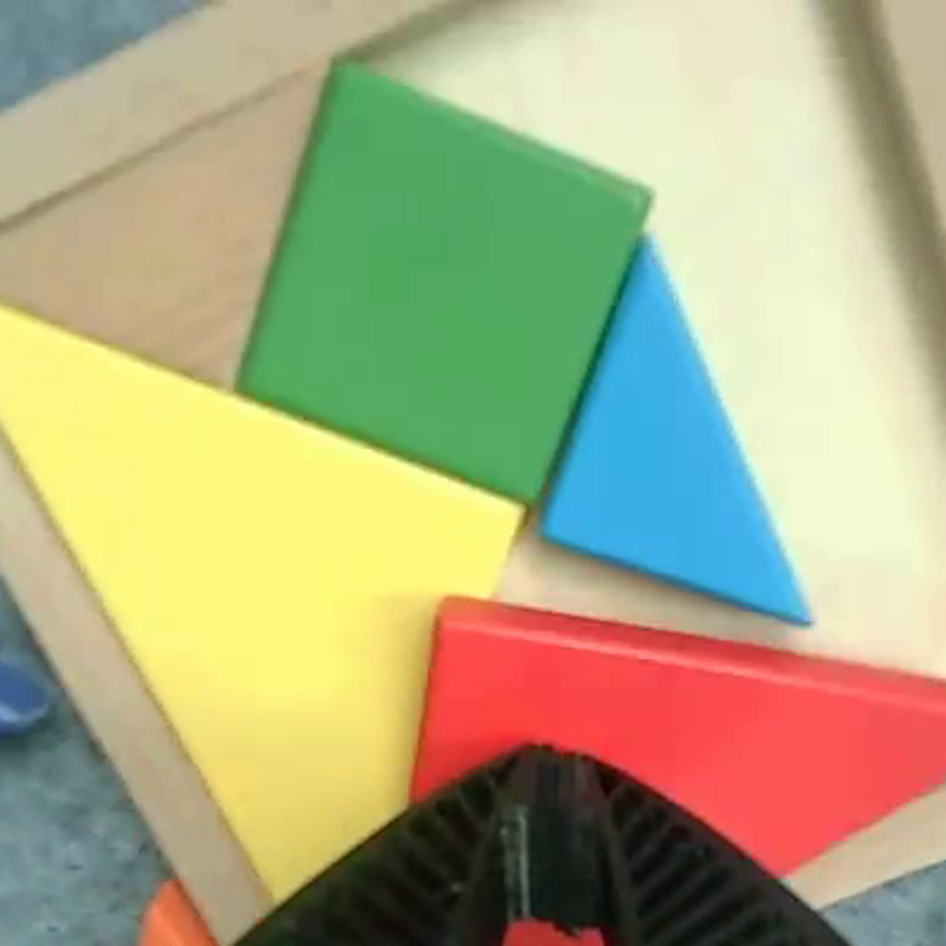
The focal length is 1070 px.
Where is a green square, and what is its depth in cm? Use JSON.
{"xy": [445, 273], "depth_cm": 10.8}
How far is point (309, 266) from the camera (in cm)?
10.8
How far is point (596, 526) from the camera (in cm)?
11.6
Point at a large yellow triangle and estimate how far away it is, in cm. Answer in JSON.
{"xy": [220, 576], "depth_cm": 11.8}
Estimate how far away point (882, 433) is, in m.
0.120
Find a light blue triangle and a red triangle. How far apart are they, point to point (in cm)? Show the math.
Light blue triangle: at (672, 467), depth ≈ 11.4 cm
Red triangle: at (791, 720), depth ≈ 12.1 cm
Difference across the image ≈ 3.1 cm
Depth difference = 12.1 - 11.4 = 0.7 cm
Total distance = sqrt(difference across the image^2 + depth difference^2) = sqrt(3.1^2 + 0.7^2) = 3.2 cm
